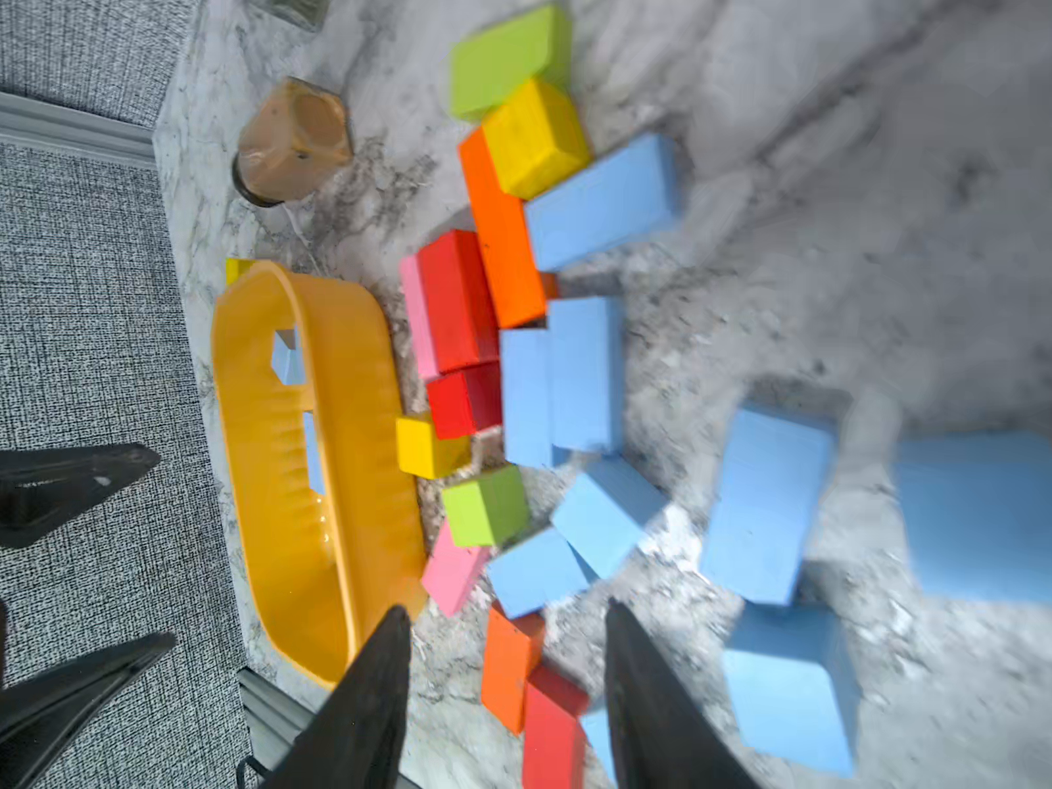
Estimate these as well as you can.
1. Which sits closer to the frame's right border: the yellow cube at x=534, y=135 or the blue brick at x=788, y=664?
The blue brick
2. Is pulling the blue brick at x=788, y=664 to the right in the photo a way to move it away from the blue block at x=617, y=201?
Yes
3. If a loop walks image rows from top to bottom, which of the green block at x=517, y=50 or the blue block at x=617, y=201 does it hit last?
The blue block
